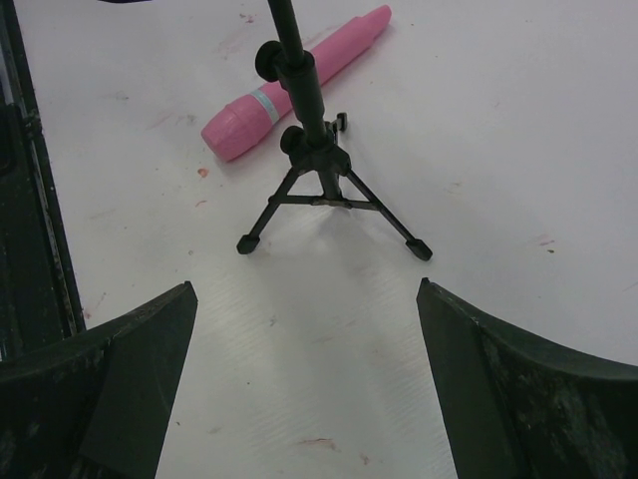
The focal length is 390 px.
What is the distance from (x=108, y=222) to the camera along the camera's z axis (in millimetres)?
399

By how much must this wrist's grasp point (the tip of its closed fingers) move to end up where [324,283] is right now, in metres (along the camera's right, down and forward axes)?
(0.008, 0.016, 0.182)

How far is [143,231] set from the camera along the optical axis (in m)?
0.39

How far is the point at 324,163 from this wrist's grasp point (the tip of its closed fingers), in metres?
0.15

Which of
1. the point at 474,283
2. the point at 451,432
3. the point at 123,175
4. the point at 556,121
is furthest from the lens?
the point at 123,175

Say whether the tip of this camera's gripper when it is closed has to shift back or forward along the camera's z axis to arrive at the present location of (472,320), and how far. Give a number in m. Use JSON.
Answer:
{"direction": "back", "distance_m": 0.047}

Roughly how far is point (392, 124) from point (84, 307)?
13.45 inches

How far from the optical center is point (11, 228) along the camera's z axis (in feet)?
1.38

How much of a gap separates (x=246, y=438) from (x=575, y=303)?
0.881 feet

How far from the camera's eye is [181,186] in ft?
1.30

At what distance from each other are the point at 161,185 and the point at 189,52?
0.18 m

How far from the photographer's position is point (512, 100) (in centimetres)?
36.2

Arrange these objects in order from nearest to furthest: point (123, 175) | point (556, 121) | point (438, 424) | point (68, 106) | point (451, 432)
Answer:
point (451, 432) → point (438, 424) → point (556, 121) → point (123, 175) → point (68, 106)

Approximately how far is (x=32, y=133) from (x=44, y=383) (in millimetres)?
534

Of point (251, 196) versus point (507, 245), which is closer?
point (507, 245)

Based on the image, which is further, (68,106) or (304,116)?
(68,106)

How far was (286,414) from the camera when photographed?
0.30 metres

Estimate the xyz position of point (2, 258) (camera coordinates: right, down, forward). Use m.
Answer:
(-0.335, 0.018, 0.405)

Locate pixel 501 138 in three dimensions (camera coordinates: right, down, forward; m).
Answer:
(0.162, -0.093, 0.350)

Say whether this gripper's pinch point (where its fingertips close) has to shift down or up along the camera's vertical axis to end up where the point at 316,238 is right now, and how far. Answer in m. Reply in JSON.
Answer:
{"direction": "up", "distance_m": 0.023}

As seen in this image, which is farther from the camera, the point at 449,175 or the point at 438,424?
the point at 449,175

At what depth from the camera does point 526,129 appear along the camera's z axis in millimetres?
349

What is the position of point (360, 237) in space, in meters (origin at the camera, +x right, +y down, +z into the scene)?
(0.033, -0.004, 0.341)

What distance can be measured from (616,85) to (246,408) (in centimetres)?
42.6

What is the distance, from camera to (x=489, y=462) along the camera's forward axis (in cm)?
8.8

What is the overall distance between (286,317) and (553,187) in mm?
249

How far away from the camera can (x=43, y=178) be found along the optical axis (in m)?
0.45
